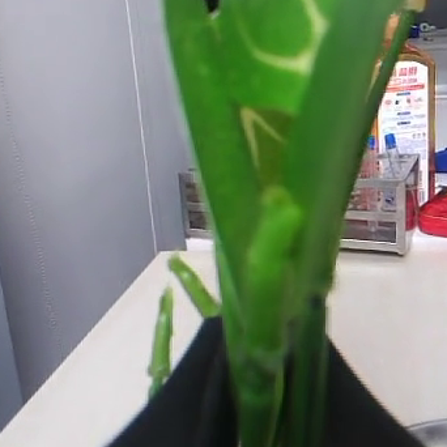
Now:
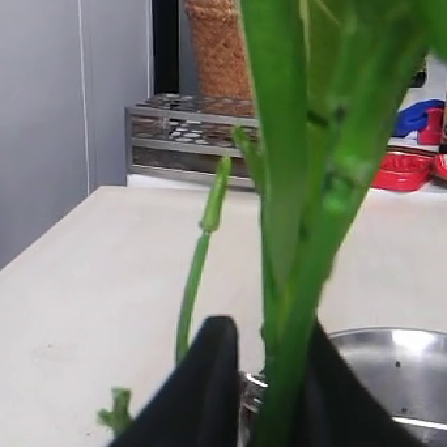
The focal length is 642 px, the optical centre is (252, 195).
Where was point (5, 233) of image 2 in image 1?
[75, 292]
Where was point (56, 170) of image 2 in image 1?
[120, 223]
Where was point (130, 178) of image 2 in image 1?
[188, 242]
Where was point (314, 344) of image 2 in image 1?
on the gripper
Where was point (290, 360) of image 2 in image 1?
on the gripper
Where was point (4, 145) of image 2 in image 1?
[69, 207]
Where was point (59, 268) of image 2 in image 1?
[121, 355]
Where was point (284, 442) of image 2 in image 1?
on the gripper
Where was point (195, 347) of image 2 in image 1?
on the gripper
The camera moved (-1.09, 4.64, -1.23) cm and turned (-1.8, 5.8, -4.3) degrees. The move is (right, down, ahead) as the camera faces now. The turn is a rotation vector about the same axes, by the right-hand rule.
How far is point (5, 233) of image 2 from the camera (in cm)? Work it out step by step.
In image 1: (75, 292)
Lens distortion: small
Corrected for the turn = (75, 292) rotated by (1.8, -5.8, 4.3) degrees = (-3, 258)
Shift in y = 258 − 233 = 25 px
Pixels from centre = 258 − 195 = 63 px
Depth = (focal length × move down − pixels from centre × move ahead) / shift = (642 × 4.64 − 63 × (-1.23)) / 25 = (2978.88 − (-77.49)) / 25 = 3056.37 / 25 = 122.3 cm
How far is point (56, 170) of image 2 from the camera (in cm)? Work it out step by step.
In image 1: (120, 223)
Lens distortion: small
Corrected for the turn = (120, 223) rotated by (1.8, -5.8, 4.3) degrees = (50, 191)
Shift in y = 191 − 170 = 21 px
Pixels from centre = 191 − 195 = -4 px
Depth = (focal length × move down − pixels from centre × move ahead) / shift = (642 × 4.64 − (-4) × (-1.23)) / 21 = (2978.88 − 4.92) / 21 = 2973.96 / 21 = 141.6 cm
